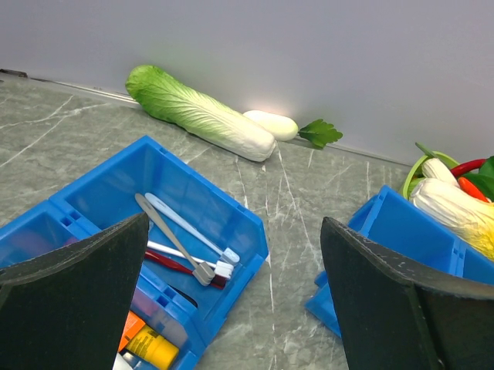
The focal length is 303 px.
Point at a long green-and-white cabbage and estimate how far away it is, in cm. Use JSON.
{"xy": [197, 116], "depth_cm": 56.1}
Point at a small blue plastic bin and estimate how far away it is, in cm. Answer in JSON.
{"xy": [100, 185], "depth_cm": 38.5}
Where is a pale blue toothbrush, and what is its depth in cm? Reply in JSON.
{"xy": [189, 226], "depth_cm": 47.8}
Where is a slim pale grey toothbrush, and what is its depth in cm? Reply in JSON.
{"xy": [171, 236], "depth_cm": 45.2}
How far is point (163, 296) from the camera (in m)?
0.308
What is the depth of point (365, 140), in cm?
72.5
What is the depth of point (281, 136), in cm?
66.8
